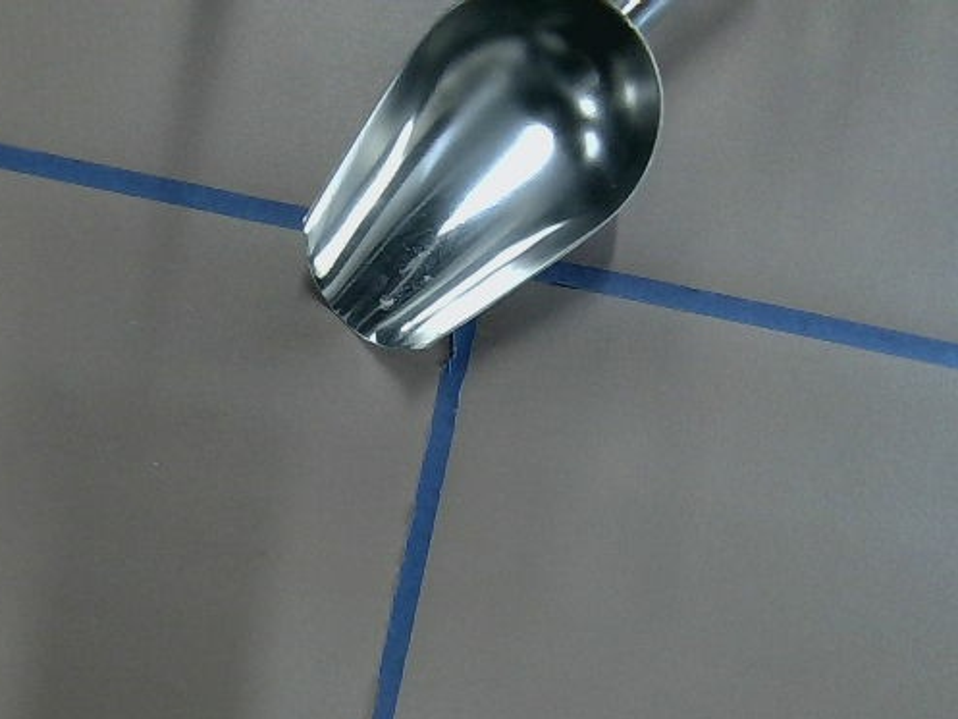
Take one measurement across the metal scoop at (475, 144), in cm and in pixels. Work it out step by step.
True size ≈ 9.4 cm
Opposite edges: (390, 86), (597, 228)
Apparent size = √((597 - 390)² + (228 - 86)²) = 251 px
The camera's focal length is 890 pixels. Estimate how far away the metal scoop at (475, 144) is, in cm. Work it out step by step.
Depth = focal length × true size / apparent size = 890 × 9.4 / 251 = 33.3 cm
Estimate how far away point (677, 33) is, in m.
0.366
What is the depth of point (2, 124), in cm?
36.7
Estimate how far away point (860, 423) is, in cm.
36.8
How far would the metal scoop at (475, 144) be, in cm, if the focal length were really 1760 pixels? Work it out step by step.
Depth = focal length × true size / apparent size = 1760 × 9.4 / 251 = 65.9 cm
